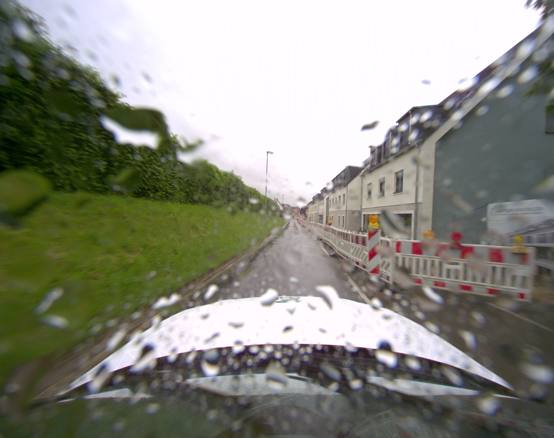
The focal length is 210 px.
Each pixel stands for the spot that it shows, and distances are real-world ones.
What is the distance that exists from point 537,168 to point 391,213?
6874mm

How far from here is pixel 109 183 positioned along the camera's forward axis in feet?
23.6

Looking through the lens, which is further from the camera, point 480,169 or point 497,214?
point 480,169

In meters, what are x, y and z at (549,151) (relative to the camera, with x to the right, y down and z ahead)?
(13.61, -3.33, 10.49)

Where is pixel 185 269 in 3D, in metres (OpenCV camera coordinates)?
(-2.27, 1.21, 4.92)

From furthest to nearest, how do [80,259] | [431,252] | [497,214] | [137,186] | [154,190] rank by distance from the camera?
[154,190], [137,186], [497,214], [431,252], [80,259]

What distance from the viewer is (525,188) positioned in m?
10.6

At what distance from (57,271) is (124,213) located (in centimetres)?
267

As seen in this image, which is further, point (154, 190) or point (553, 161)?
point (553, 161)

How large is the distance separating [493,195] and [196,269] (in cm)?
1437

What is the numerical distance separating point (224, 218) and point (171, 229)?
546 cm

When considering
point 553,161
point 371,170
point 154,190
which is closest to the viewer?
point 154,190

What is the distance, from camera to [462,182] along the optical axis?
1077 cm

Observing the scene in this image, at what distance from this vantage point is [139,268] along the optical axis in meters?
4.05

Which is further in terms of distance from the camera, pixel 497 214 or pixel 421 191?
pixel 421 191

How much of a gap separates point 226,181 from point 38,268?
16.5 m

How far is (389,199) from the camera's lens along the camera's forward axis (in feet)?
46.7

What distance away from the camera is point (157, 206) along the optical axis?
710cm

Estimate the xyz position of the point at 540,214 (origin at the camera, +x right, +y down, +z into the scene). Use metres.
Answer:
(6.00, -0.07, 4.79)

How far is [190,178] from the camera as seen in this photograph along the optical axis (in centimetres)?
1202

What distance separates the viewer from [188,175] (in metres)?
12.0

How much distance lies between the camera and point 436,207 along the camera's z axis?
428 inches

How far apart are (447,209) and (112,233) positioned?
13.9 meters
